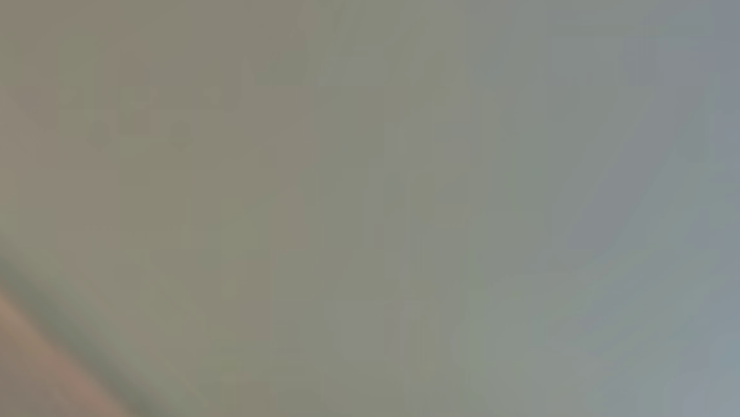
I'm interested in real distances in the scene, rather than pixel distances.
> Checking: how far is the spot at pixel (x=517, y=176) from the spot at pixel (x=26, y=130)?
0.320 m
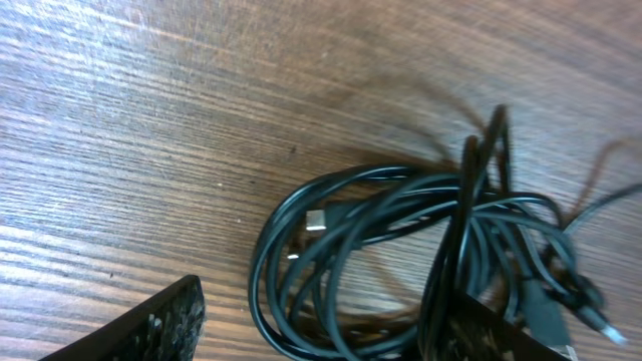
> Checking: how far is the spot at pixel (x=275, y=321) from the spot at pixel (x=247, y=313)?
0.012 m
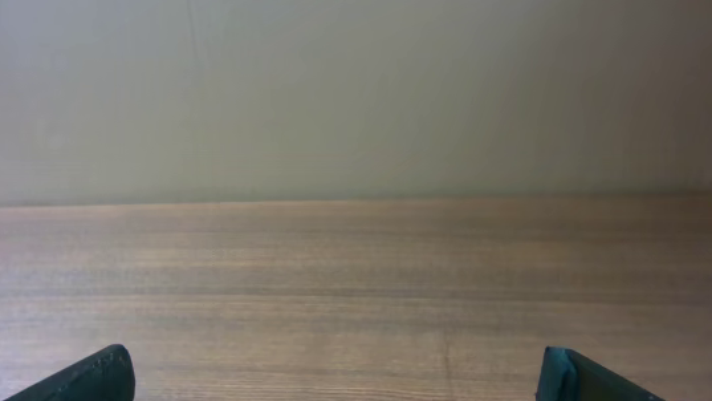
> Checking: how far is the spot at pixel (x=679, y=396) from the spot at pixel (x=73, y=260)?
0.600 m
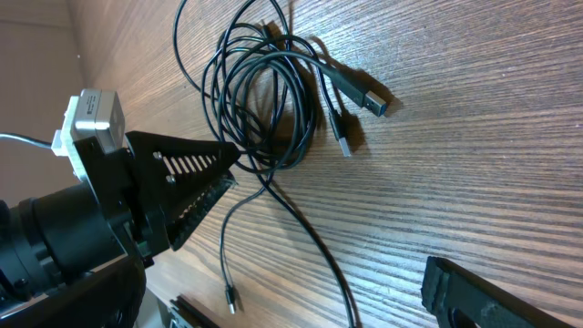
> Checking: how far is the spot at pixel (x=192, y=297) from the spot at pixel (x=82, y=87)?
0.649 m
